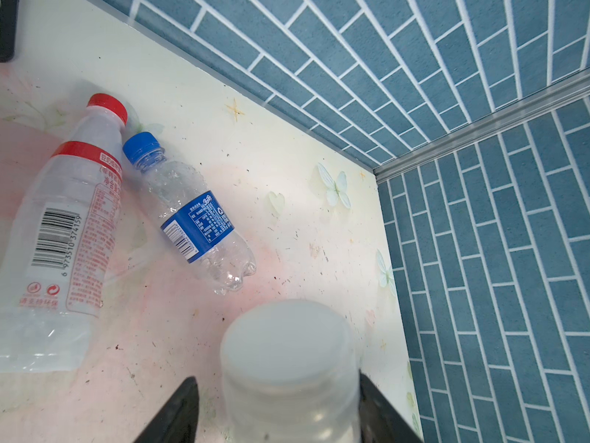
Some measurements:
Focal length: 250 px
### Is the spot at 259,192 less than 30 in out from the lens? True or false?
true

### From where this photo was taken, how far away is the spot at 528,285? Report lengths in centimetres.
approximately 53.1 cm

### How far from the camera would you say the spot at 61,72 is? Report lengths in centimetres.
approximately 21.5 cm

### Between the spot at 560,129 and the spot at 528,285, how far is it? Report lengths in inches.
approximately 11.4 in

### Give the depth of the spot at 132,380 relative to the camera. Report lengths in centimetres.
approximately 18.7 cm

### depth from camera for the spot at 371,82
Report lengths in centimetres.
approximately 46.1 cm

